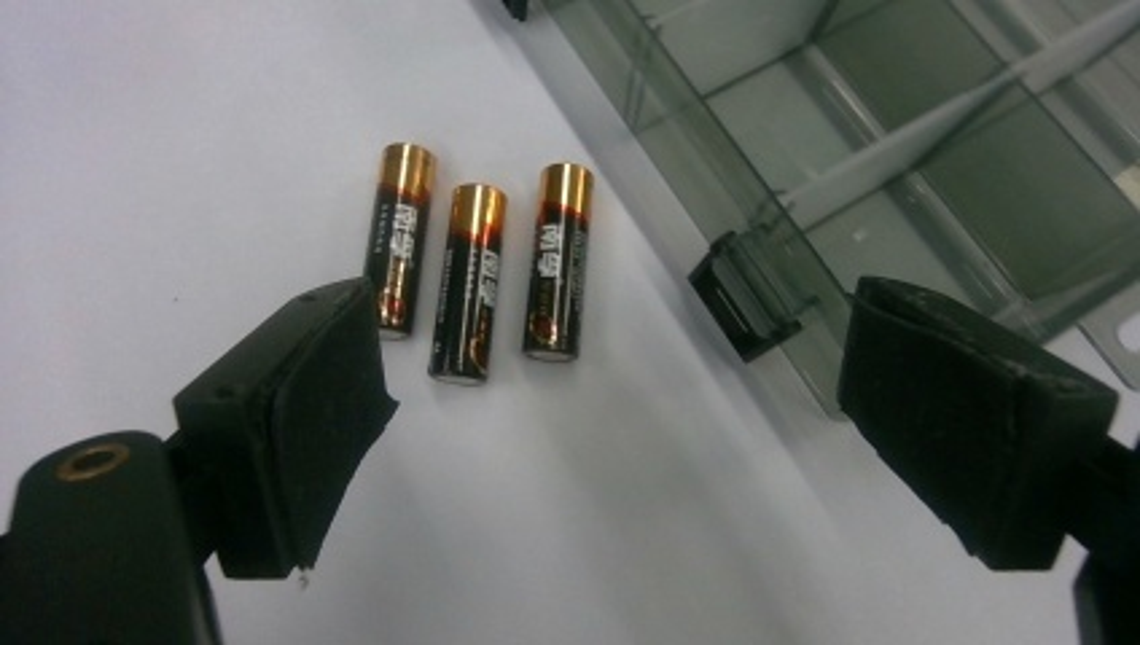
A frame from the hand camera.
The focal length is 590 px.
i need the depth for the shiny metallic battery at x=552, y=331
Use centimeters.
14.2 cm
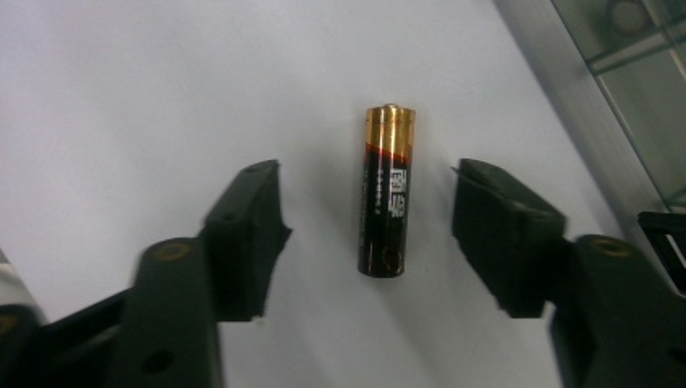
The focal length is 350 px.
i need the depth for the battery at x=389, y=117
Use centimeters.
9.9 cm
